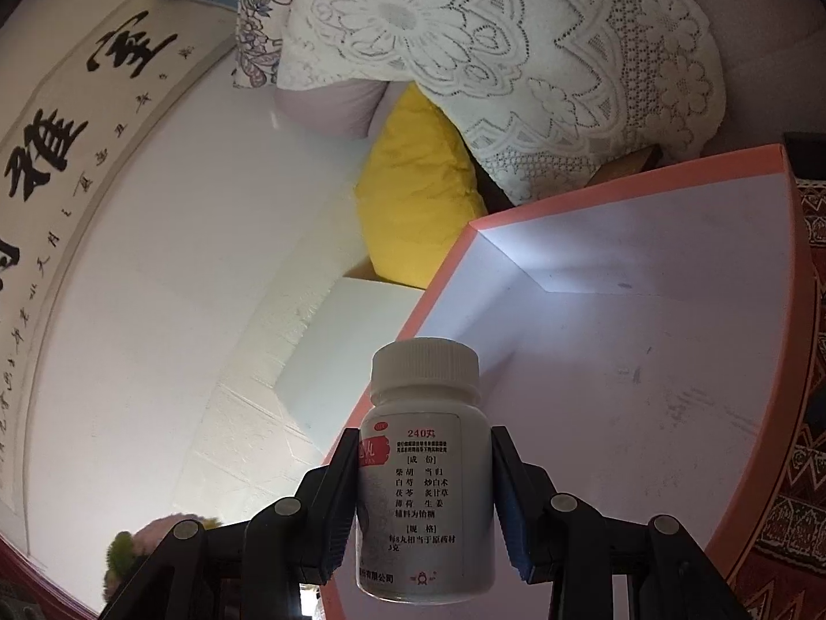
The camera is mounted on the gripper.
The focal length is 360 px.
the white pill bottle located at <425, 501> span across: 4 cm
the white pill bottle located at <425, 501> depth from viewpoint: 8 cm
